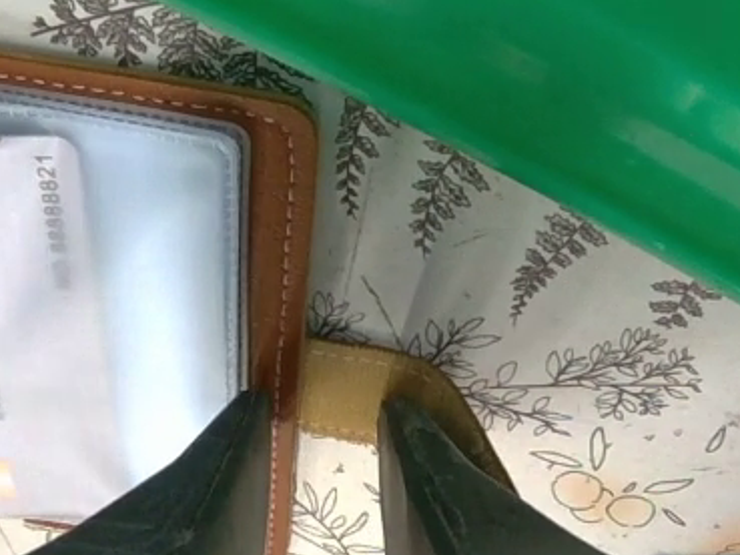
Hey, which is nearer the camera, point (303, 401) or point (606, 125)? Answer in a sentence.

For point (303, 401) versus point (606, 125), closer to the camera is point (606, 125).

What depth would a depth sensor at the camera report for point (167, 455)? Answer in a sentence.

From the lens, point (167, 455) is about 15.9 cm away.

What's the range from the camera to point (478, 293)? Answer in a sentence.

From where the picture was taken, point (478, 293) is about 13.6 cm away.

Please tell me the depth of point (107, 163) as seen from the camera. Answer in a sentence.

The scene depth at point (107, 163) is 12.6 cm.

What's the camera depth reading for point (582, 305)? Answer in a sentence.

From where the picture was taken, point (582, 305) is about 13.5 cm away.

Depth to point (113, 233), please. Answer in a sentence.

Relative to the camera, point (113, 233) sits at a depth of 13.3 cm.

